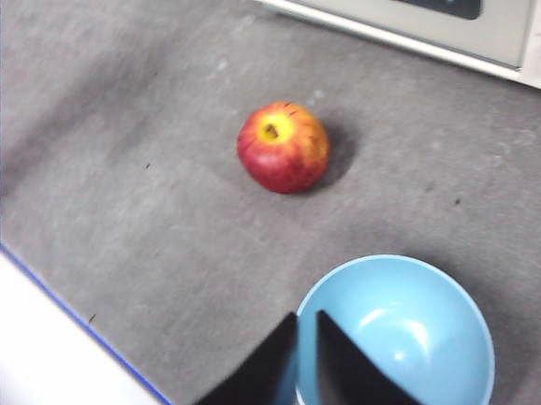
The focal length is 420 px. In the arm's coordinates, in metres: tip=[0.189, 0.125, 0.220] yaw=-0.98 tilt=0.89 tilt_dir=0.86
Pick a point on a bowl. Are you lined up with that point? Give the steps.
Bowl: at (396, 344)
Spot straight below the gripper: (393, 393)
Error right in the image: about 0.006 m
Error up in the image: about 0.032 m
Image right, in the arm's axes = (cos(yaw), sin(yaw)) = (cos(-0.98), sin(-0.98)) = (0.557, -0.830)
Image up, in the arm's axes = (-sin(yaw), cos(yaw)) = (0.830, 0.557)
Move = error right * image right + error up * image up = 0.006 * (0.557, -0.830) + 0.032 * (0.830, 0.557) = (0.030, 0.013) m
New position = tip + move = (0.189, 0.125) + (0.030, 0.013) = (0.219, 0.138) m
Length of the move = sqrt(0.030^2 + 0.013^2) = 0.033 m
Lined up (within 0.02 m)? 0.033 >= 0.02, so no
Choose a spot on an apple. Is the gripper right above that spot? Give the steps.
Apple: at (284, 147)
Spot straight below the gripper: (393, 393)
Error right in the image: about -0.059 m
Error up in the image: about 0.169 m
Image right, in the arm's axes = (cos(yaw), sin(yaw)) = (cos(-0.98), sin(-0.98)) = (0.557, -0.830)
Image up, in the arm's axes = (-sin(yaw), cos(yaw)) = (0.830, 0.557)
Move = error right * image right + error up * image up = -0.059 * (0.557, -0.830) + 0.169 * (0.830, 0.557) = (0.107, 0.143) m
New position = tip + move = (0.189, 0.125) + (0.107, 0.143) = (0.296, 0.268) m
Length of the move = sqrt(0.107^2 + 0.143^2) = 0.179 m
Lined up (within 0.02 m)? 0.179 >= 0.02, so no
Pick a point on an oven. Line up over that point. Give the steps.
Oven: at (485, 32)
Spot straight below the gripper: (393, 393)
Error right in the image: about 0.097 m
Error up in the image: about 0.241 m
Image right, in the arm's axes = (cos(yaw), sin(yaw)) = (cos(-0.98), sin(-0.98)) = (0.557, -0.830)
Image up, in the arm's axes = (-sin(yaw), cos(yaw)) = (0.830, 0.557)
Move = error right * image right + error up * image up = 0.097 * (0.557, -0.830) + 0.241 * (0.830, 0.557) = (0.254, 0.054) m
New position = tip + move = (0.189, 0.125) + (0.254, 0.054) = (0.443, 0.179) m
Length of the move = sqrt(0.254^2 + 0.054^2) = 0.260 m
Already lined up (within 0.02 m)? 0.260 >= 0.02, so no
